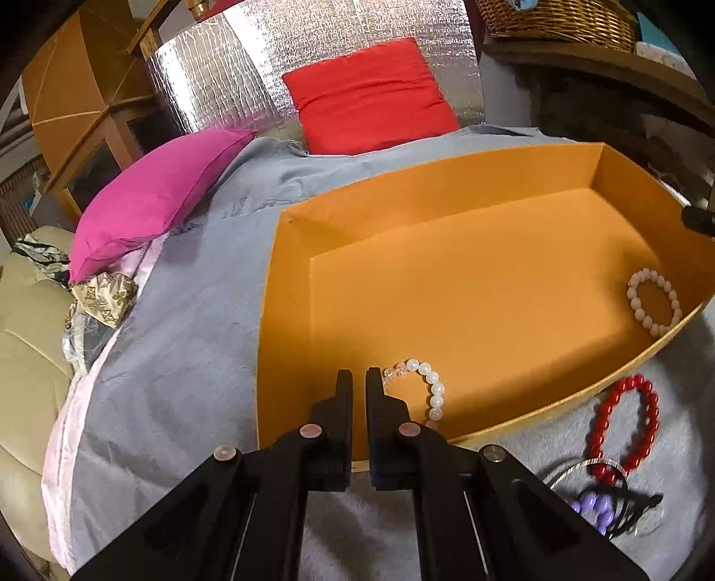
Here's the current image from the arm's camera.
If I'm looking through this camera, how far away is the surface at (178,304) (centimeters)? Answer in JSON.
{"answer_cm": 30.5}
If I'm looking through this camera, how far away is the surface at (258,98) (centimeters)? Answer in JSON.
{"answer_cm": 61.6}
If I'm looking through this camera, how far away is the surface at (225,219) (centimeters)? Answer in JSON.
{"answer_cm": 39.6}
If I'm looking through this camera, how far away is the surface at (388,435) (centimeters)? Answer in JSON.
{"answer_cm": 7.9}
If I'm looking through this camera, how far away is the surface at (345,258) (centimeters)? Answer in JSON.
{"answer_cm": 24.2}
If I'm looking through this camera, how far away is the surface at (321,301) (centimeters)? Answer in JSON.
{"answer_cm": 22.3}
